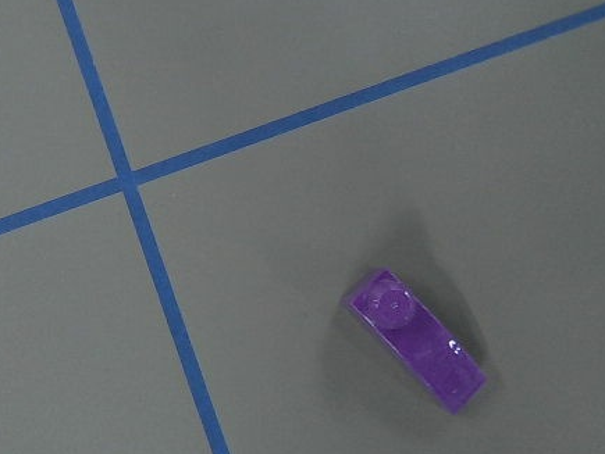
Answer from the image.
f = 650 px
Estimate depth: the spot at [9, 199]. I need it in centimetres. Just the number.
41
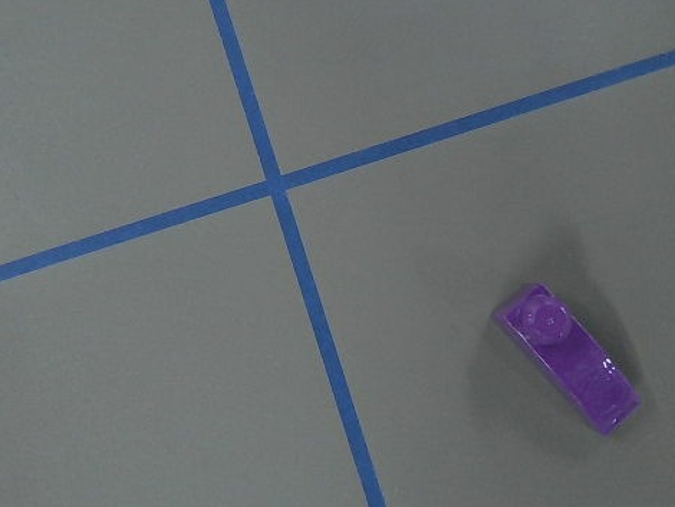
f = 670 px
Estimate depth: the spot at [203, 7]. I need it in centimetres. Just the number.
44
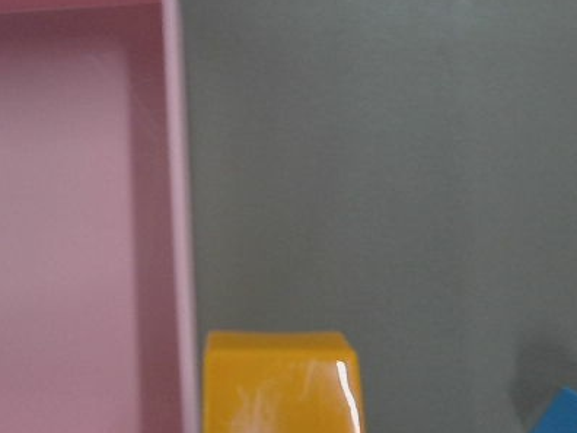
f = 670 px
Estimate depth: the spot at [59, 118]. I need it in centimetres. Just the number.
32
